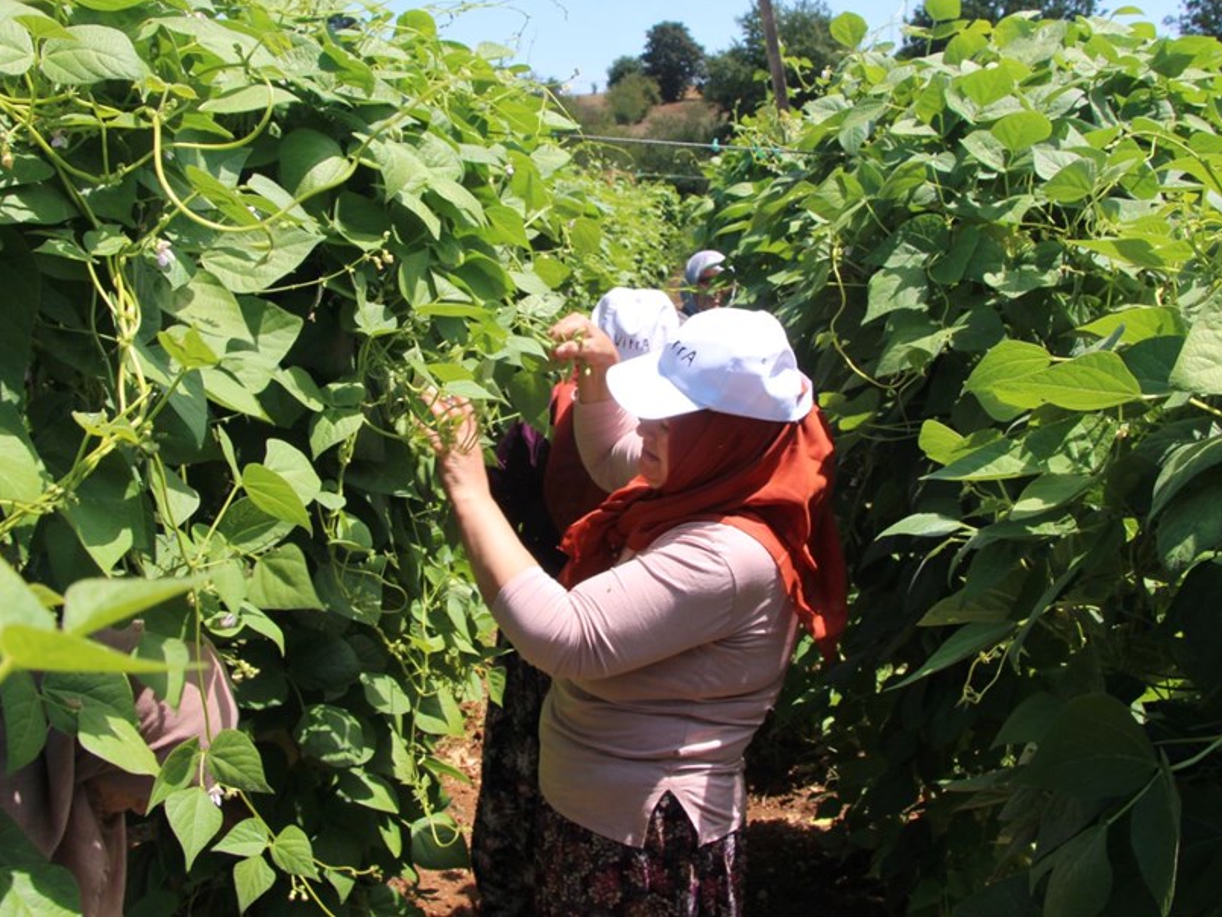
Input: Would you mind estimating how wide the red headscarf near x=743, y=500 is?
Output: I'd estimate 0.29 m.
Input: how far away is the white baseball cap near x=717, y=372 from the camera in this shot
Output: I'd say 2.31 m.
